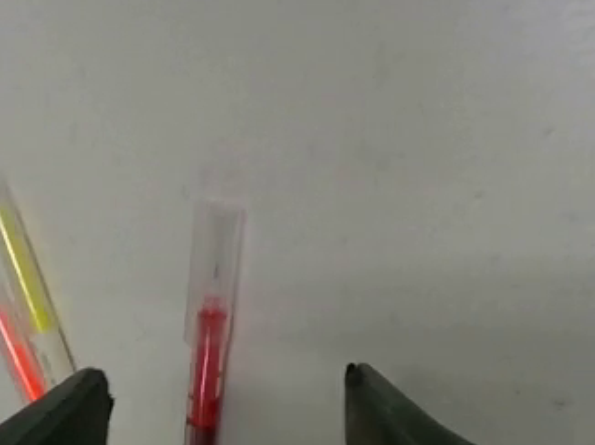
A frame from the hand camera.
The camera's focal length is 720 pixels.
The z-distance from the camera to the surface at [90, 106] is 22.0 cm.
Judging by eye, the surface at [437, 146] is 17.6 cm from the camera.
The range offset of the surface at [75, 75] beyond the surface at [469, 44] is 5.0 cm.
In the depth comparison of the surface at [185, 165] and the surface at [31, 383], the closer one is the surface at [185, 165].
The surface at [314, 418] appears at a camera distance of 19.6 cm.
Measured point to point, the surface at [75, 75] and the surface at [437, 146] are 11.4 cm apart.
The real-world distance between the surface at [90, 106] and the surface at [31, 383] is approximately 9.7 cm.
